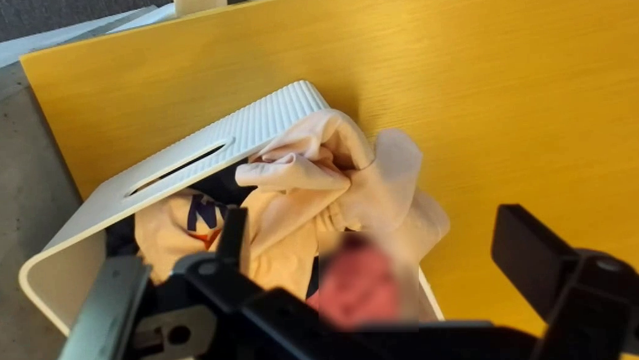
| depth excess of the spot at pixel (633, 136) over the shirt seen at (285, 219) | 0.18 metres |
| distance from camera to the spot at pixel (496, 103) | 0.51 metres |
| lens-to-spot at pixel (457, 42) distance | 0.48 metres |
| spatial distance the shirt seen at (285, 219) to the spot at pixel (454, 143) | 0.25 metres |
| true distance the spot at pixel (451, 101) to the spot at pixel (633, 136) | 0.22 metres |
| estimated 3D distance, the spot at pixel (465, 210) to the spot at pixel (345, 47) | 0.25 metres |
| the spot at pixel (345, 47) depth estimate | 0.47 metres |
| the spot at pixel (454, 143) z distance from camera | 0.52 metres |
